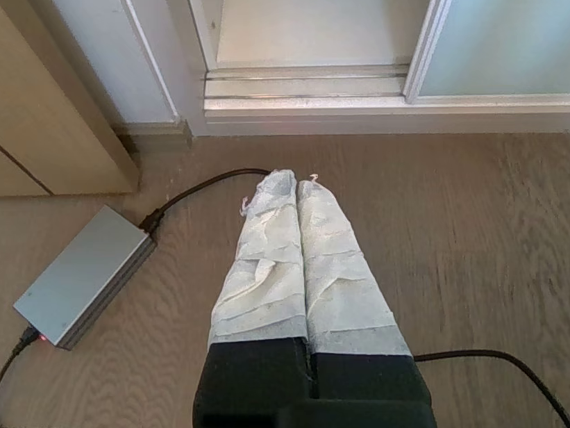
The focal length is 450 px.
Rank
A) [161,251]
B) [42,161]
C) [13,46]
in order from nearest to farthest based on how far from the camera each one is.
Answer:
[13,46], [42,161], [161,251]

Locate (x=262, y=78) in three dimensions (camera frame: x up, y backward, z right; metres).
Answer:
(0.244, -0.815, -0.042)

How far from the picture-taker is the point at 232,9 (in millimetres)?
882

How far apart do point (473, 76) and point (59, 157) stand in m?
0.647

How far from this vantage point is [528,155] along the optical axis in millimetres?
821

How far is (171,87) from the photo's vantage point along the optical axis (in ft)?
2.291

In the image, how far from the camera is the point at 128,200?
78.9 centimetres

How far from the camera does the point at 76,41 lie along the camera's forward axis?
585 millimetres

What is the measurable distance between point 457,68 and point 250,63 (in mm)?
349

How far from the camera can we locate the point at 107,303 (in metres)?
0.702

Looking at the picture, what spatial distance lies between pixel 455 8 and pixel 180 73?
39.4cm

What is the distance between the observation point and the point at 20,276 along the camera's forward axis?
735 millimetres

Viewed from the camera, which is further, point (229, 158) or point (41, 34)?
point (229, 158)

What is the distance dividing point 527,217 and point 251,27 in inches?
23.35

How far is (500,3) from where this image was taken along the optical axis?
603mm

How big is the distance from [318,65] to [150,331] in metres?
0.541

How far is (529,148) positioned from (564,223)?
14.4 cm

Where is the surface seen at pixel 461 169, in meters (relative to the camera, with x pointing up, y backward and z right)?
(0.078, -0.811, 0.305)

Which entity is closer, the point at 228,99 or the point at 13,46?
the point at 13,46

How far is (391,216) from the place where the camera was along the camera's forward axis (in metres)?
0.777

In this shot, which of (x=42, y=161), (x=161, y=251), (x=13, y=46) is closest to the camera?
(x=13, y=46)

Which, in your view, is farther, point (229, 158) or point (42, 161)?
point (229, 158)

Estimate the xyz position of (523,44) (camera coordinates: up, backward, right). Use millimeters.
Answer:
(243, -670, 340)
